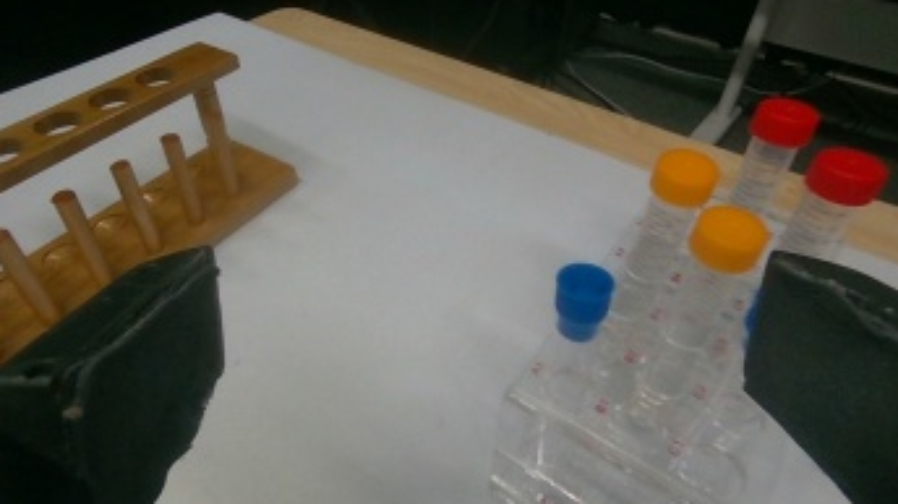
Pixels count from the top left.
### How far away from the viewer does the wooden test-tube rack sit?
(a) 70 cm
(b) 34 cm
b

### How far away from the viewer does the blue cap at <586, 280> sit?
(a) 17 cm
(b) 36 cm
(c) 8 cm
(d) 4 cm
a

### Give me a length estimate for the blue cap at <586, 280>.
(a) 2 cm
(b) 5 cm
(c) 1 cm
a

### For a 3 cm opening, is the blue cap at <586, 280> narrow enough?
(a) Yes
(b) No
a

